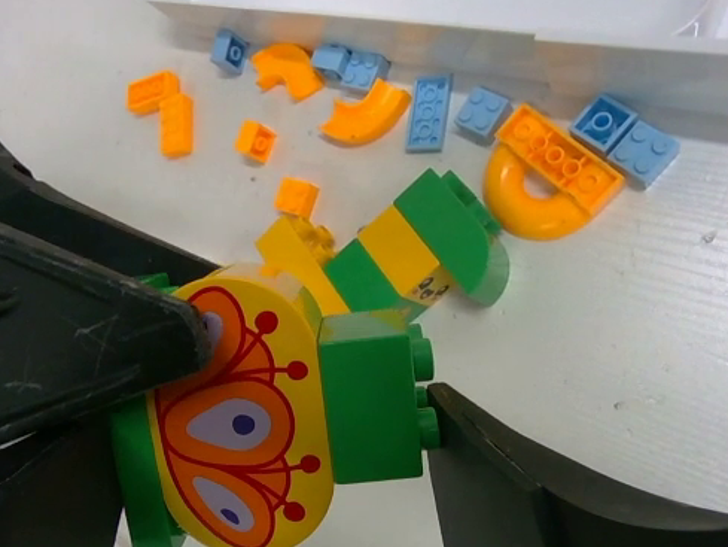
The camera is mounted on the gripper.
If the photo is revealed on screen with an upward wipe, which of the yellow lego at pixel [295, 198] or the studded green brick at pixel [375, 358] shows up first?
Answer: the studded green brick
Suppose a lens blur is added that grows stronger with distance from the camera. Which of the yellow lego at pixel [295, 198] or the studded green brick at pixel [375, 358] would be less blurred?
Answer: the studded green brick
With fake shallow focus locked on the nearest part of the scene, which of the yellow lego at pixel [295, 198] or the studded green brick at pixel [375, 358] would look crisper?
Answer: the studded green brick
